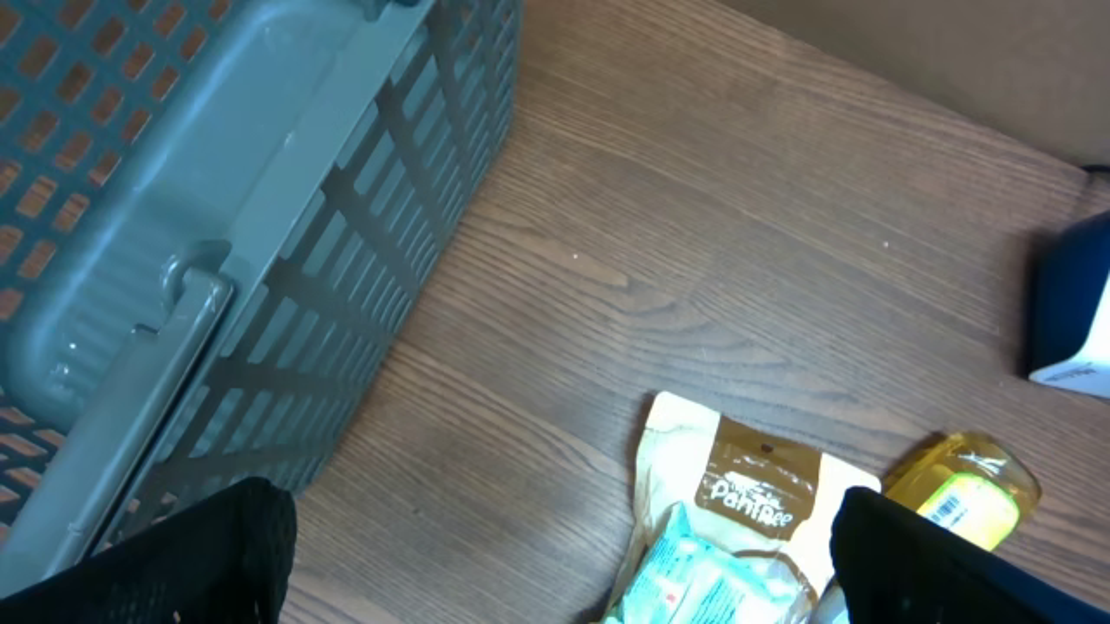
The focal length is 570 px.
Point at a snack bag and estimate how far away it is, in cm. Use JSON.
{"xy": [753, 487], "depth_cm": 35.1}
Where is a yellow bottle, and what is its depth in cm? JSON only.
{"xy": [965, 486], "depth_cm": 35.5}
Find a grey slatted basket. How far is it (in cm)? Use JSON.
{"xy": [252, 139], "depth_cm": 42.0}
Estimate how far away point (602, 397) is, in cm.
40.5
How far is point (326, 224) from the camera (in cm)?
19.6
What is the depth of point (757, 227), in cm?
43.3
